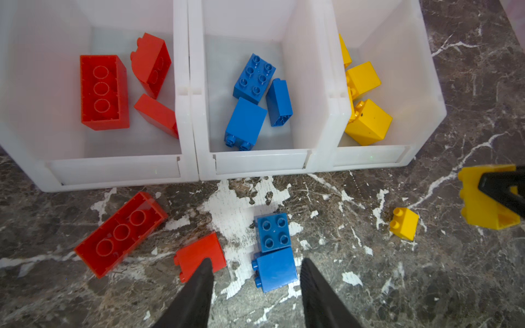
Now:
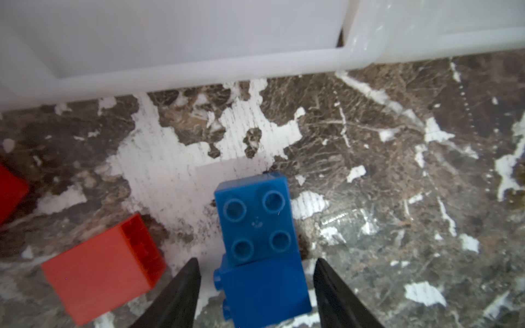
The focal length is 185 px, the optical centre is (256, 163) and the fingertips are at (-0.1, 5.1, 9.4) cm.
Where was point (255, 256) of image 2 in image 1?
[274, 247]
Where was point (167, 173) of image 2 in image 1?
[230, 211]
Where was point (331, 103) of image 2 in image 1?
[302, 182]
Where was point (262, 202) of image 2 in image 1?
[277, 222]
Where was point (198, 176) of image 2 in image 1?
[244, 213]
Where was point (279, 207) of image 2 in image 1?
[284, 225]
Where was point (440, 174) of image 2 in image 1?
[350, 215]
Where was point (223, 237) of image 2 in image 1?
[261, 238]
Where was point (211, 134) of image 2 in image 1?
[251, 193]
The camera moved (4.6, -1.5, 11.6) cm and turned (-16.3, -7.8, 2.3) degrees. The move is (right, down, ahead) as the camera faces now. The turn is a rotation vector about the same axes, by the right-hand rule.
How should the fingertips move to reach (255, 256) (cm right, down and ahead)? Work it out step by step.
In image 1: (274, 247)
Lens distortion: small, but non-square pixels can throw off triangulation
Depth by eye ≈ 8.0 cm
Right of the camera ≈ 0.0 cm
Down from the camera ≈ 3.8 cm
From the fingertips = (right, down, depth) - fingertips = (0.0, 3.8, 8.0) - (-0.1, 5.1, 9.4) = (0.1, -1.3, -1.4) cm
Would closing now pinch that exact spot? maybe
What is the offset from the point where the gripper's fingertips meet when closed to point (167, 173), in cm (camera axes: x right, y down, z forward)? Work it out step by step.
In image 1: (230, 211)
Lens distortion: small
Corrected for the turn = (230, 211) rotated by (16.3, 7.8, -2.3) degrees = (257, 158)
Shift in x = 257 - 167 = 90 px
Pixels from centre = 257 - 256 = 1 px
Depth = (focal length · move right - pixels from centre · move ahead) / shift = (185 · 4.6 - 1 · 11.6) / 90 = (851 - 11.6) / 90 = 839.4 / 90 = 9.3 cm
Right of the camera = (x - centre x) · depth / focal length = (167 - 256) · 9.3 / 185 = -4.5 cm
Down from the camera = (y - centre y) · depth / focal length = (173 - 163) · 9.3 / 185 = 0.5 cm
From the fingertips = (right, down, depth) - fingertips = (-4.5, 0.5, 9.3) - (-0.1, 5.1, 9.4) = (-4.4, -4.6, -0.1) cm
Would closing now pinch that exact spot? no
